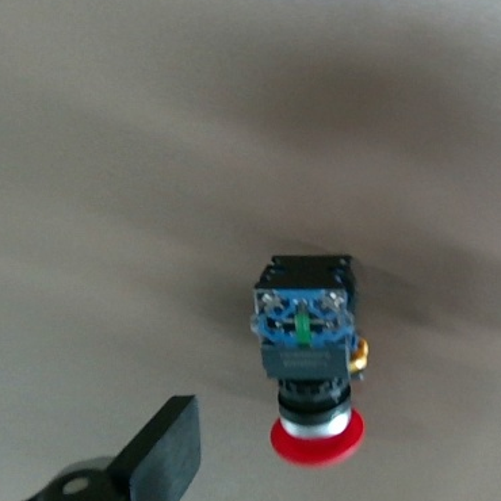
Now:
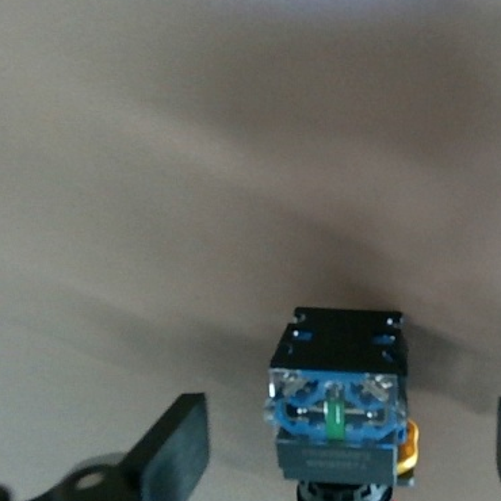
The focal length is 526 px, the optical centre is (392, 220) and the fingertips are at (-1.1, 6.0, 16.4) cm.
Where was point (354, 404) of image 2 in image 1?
[316, 315]
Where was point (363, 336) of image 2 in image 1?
[321, 269]
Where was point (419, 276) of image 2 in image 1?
[362, 228]
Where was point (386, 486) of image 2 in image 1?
[344, 385]
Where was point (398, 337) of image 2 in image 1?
[347, 270]
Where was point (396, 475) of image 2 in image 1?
[349, 371]
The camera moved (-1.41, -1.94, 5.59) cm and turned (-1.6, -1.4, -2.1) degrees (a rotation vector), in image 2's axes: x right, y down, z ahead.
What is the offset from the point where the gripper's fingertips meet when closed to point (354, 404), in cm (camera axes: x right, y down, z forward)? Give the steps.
Same point in image 1: (316, 315)
Lens distortion: small
With the camera's turn undone = (316, 315) rotated by (1.6, 1.4, 2.1) degrees = (326, 297)
Shift in y = 297 − 404 = -107 px
Pixels from centre = 297 − 220 = 77 px
Depth = (focal length × move down − pixels from centre × move ahead) ÷ shift = (526 × (-1.94) − 77 × 5.59) ÷ (-107) = (-1020.44 − 430.43) ÷ (-107) = -1450.87 ÷ (-107) = 13.6 cm
Right of the camera = (x − centre x) × depth ÷ focal length = (354 − 392) × 13.6 ÷ 526 = -1.0 cm
Down from the camera = (y − centre y) × depth ÷ focal length = (404 − 220) × 13.6 ÷ 526 = 4.8 cm
From the fingertips = (right, down, depth) − fingertips = (-1.0, 4.8, 13.6) − (-1.1, 6.0, 16.4) = (0.1, -1.2, -2.8) cm
Between the fingers? maybe
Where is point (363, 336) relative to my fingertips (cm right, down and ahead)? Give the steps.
Same point in image 1: (321, 269)
Lens distortion: small
With the camera's turn undone = (321, 269) rotated by (1.6, 1.4, 2.1) degrees = (333, 252)
Shift in y = 252 − 336 = -84 px
Pixels from centre = 252 − 220 = 32 px
Depth = (focal length × move down − pixels from centre × move ahead) ÷ shift = (526 × (-1.94) − 32 × 5.59) ÷ (-84) = (-1020.44 − 178.88) ÷ (-84) = -1199.32 ÷ (-84) = 14.3 cm
Right of the camera = (x − centre x) × depth ÷ focal length = (363 − 392) × 14.3 ÷ 526 = -0.8 cm
Down from the camera = (y − centre y) × depth ÷ focal length = (336 − 220) × 14.3 ÷ 526 = 3.2 cm
From the fingertips = (right, down, depth) − fingertips = (-0.8, 3.2, 14.3) − (-1.1, 6.0, 16.4) = (0.3, -2.8, -2.1) cm
Between the fingers? no
